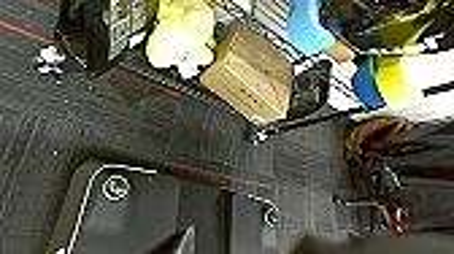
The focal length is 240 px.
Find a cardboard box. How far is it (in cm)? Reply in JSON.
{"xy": [247, 77], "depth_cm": 79.7}
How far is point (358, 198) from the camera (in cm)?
152.5
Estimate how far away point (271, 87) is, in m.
0.866
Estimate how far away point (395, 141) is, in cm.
153.0
